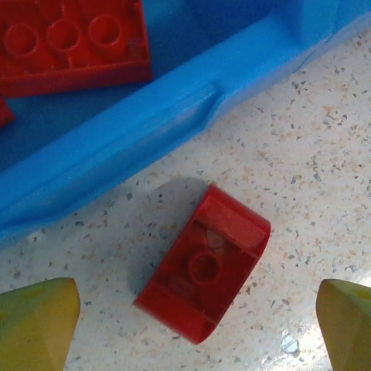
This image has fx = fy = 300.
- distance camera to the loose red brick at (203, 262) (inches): 4.7
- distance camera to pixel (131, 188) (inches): 5.5
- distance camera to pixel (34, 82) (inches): 4.7
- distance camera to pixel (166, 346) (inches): 5.4
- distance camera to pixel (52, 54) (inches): 4.7
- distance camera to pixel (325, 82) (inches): 5.8
